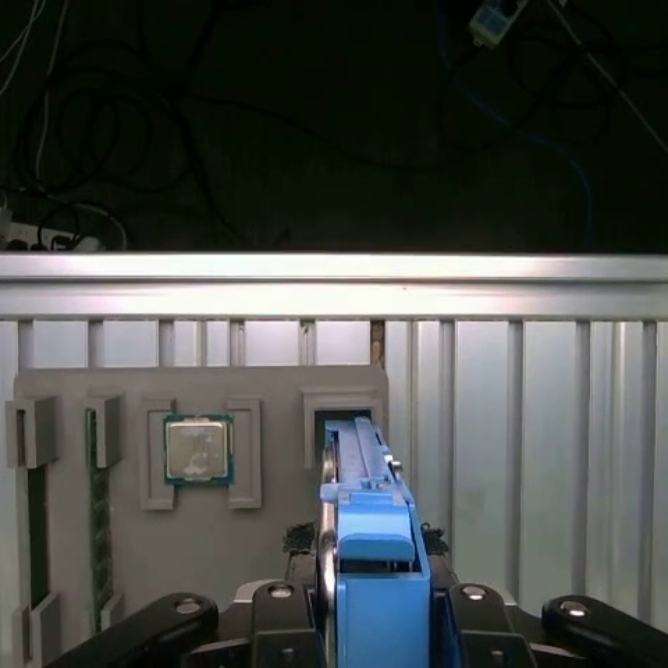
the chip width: 35 mm.
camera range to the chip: 291 mm.
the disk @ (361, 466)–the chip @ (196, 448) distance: 140 mm.
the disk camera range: 177 mm.
